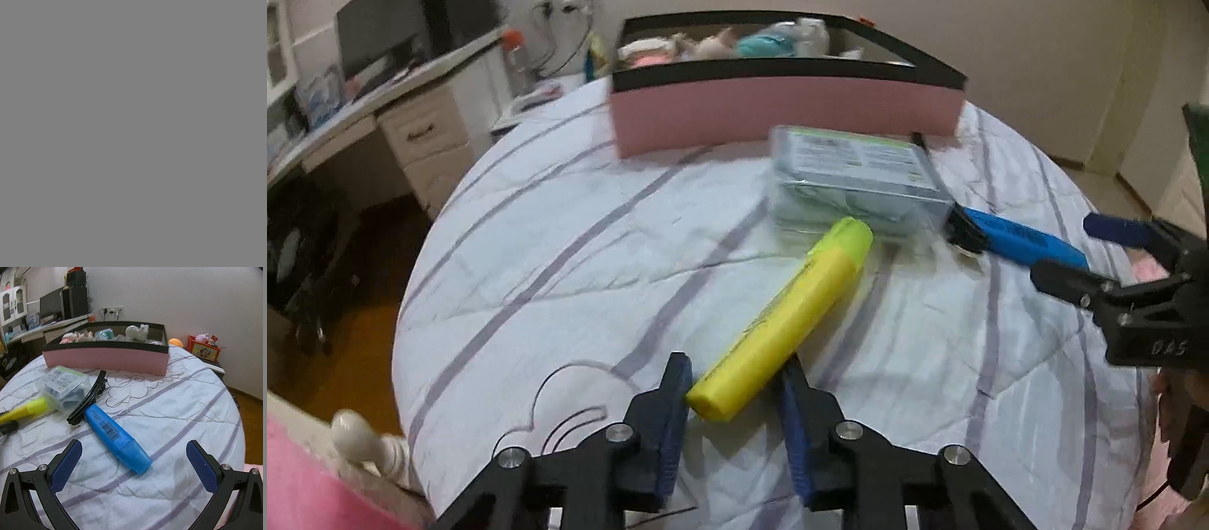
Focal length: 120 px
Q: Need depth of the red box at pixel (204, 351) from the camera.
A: I'd say 984 mm.
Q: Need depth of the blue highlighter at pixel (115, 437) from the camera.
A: I'd say 117 mm.
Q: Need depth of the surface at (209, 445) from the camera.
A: I'd say 119 mm.
